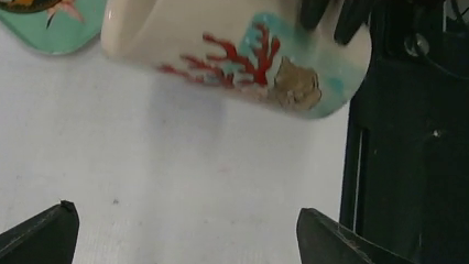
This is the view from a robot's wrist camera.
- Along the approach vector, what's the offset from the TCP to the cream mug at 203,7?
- I'd say 9.5cm.
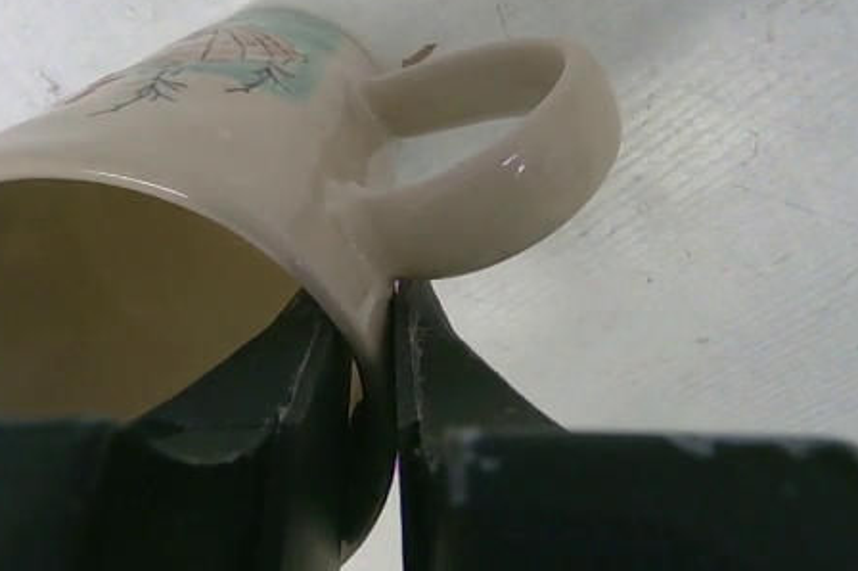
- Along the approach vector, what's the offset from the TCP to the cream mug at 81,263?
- I'd say 1.9cm.
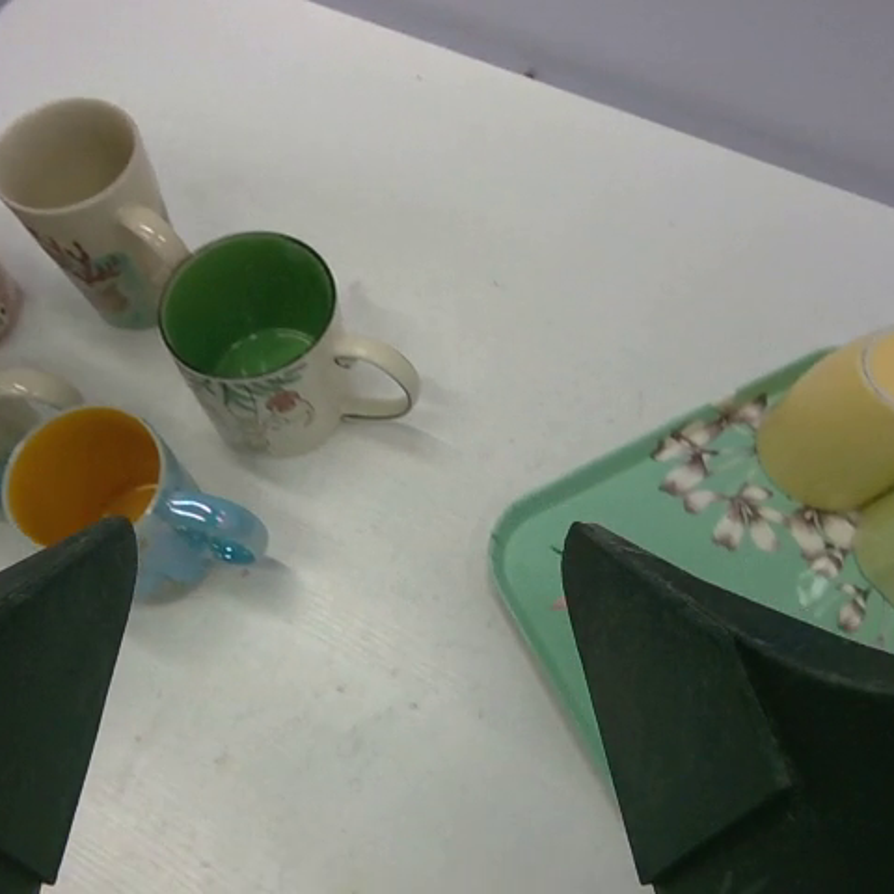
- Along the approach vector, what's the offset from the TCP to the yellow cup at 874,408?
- I'd say 17.4cm.
